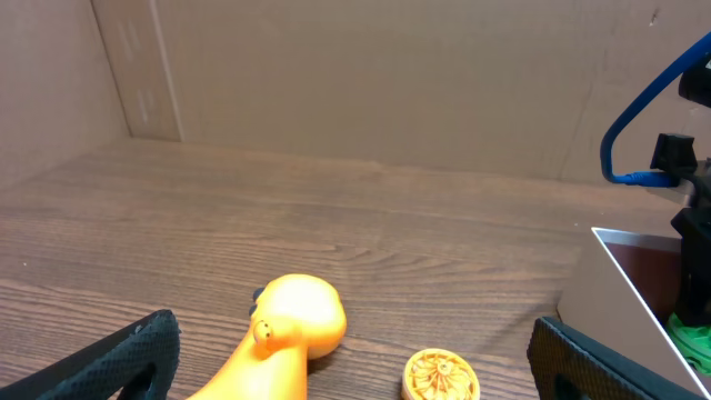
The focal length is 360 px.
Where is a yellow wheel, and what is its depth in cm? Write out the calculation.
Location: (440, 375)
Edges: (403, 373), (474, 373)
Size in the image = 474 - 403 = 71 px
True size ≈ 4.9 cm
Depth = focal length × true size / size in the image = 360 × 4.9 / 71 = 24.8 cm
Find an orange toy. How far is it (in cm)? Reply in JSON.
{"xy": [279, 339], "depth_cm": 21.1}
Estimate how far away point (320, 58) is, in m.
0.550
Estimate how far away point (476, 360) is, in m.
0.287
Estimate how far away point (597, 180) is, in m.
0.576
